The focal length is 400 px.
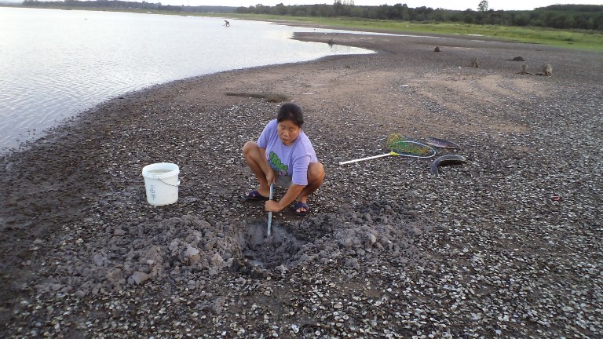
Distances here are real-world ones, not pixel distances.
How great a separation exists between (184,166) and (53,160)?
8.32 feet

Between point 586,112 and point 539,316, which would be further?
point 586,112

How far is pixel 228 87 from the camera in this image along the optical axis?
15180mm

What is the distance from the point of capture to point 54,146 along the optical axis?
8.23 m

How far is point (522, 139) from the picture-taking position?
9.41m

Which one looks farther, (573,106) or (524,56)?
(524,56)

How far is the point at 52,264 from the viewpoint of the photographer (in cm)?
418

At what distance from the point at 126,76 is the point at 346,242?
15.9m

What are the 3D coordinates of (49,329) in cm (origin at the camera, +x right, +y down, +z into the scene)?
(-212, 135, 335)

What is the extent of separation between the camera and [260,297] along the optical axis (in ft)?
12.6

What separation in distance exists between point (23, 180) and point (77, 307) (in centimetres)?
393

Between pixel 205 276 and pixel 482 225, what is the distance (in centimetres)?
368

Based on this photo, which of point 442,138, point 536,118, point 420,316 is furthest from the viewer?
point 536,118

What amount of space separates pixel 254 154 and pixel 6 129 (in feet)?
24.3

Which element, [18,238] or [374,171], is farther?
[374,171]

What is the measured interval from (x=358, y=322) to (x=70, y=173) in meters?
5.62

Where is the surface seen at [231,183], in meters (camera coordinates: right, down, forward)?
(-1.14, 0.22, 6.45)

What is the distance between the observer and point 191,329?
3432 millimetres

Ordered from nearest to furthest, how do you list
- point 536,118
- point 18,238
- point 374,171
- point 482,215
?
point 18,238
point 482,215
point 374,171
point 536,118

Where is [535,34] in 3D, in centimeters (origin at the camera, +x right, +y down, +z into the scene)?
(3171, -1828, 5416)

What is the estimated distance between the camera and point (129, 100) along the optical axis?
1270 centimetres

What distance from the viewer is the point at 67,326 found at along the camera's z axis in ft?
11.2

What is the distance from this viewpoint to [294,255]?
4.63 meters
